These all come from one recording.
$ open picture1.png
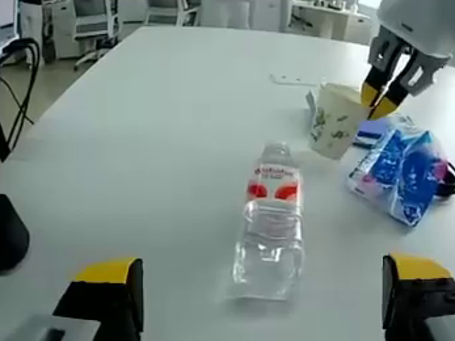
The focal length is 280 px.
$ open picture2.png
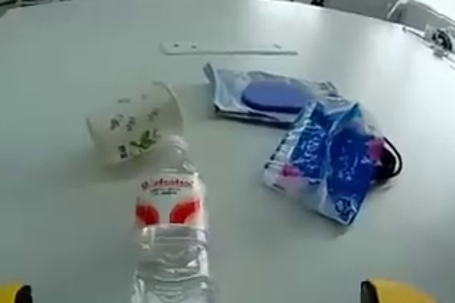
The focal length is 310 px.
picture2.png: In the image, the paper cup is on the left.
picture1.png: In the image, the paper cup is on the right.
